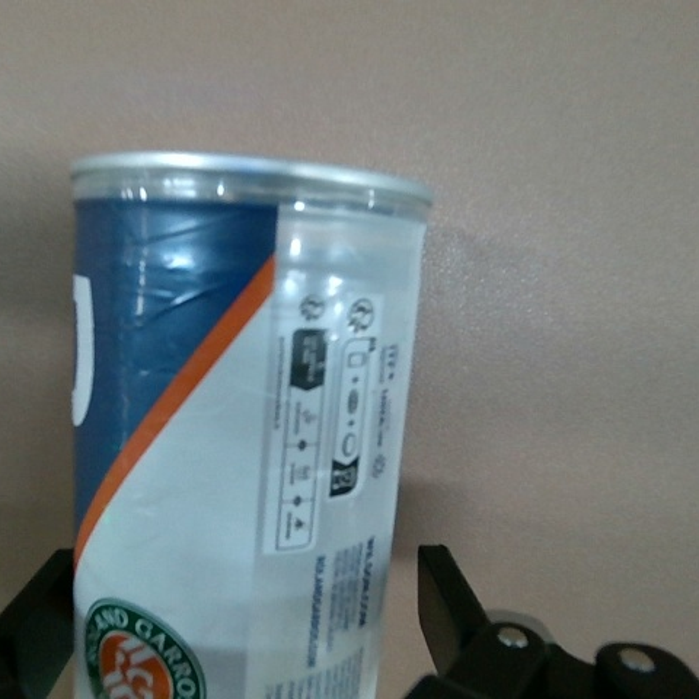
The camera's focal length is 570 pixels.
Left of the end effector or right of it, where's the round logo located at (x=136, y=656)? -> left
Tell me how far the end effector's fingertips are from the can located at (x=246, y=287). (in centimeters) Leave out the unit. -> 9.9
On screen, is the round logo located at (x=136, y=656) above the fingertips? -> no
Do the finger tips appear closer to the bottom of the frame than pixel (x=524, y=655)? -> no
